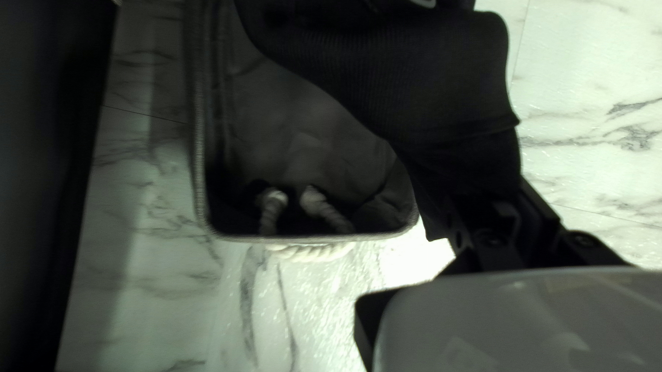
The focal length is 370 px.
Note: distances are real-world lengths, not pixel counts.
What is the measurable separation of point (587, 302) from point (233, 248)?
407mm

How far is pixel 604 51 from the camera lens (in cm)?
49.3

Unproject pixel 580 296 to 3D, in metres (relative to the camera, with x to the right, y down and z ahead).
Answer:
(0.047, 0.019, 0.071)

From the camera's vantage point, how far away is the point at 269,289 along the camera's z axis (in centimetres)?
45.0

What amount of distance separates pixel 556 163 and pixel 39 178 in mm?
597

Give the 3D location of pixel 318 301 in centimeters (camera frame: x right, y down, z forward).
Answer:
(-1.8, 13.2, 46.0)

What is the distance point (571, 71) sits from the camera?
0.488 meters

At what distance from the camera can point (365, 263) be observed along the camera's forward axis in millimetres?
465

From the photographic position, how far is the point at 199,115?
1.031 feet

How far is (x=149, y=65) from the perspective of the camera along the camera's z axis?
0.409 m

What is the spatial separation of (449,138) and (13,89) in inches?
13.81

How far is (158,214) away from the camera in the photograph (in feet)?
1.385

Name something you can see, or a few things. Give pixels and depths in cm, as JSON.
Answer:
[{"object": "fabric basket", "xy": [310, 239], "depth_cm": 33.1}]

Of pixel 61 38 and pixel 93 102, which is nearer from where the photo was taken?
pixel 61 38

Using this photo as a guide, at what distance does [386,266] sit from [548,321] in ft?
1.346

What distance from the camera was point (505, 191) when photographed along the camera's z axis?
0.429ft

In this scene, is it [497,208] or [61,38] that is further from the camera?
[61,38]

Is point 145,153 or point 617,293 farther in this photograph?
point 145,153
